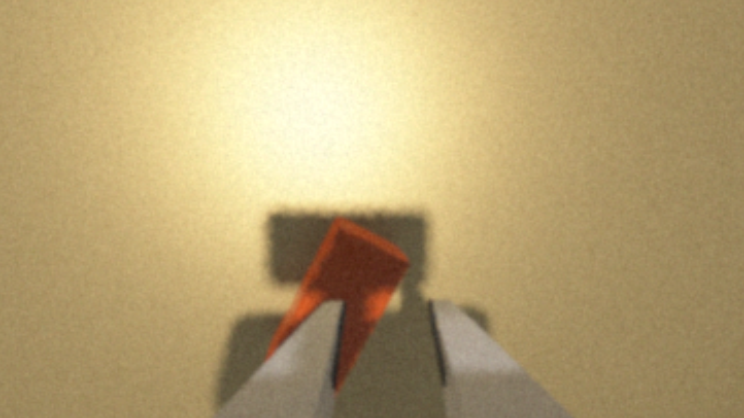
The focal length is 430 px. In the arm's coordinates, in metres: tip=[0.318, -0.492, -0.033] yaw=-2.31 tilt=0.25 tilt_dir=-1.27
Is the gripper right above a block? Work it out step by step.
Block: pixel (351, 281)
Going straight down, the gripper lands at: (369, 262)
Offset right in the image ≈ -0.007 m
Offset up in the image ≈ -0.008 m
Image right, in the arm's axes = (cos(yaw), sin(yaw)) = (cos(-2.31), sin(-2.31)) = (-0.674, -0.739)
Image up, in the arm's axes = (-sin(yaw), cos(yaw)) = (0.739, -0.674)
Move = offset right * image right + offset up * image up = -0.007 * (-0.674, -0.739) + (-0.008) * (0.739, -0.674) = (-0.001, 0.011) m
Target = tip + move = (0.318, -0.492) + (-0.001, 0.011) = (0.317, -0.481) m
Length of the move = sqrt((-0.001)^2 + 0.011^2) = 0.011 m
Lined up (within 0.02 m)? 0.011 < 0.02, so yes
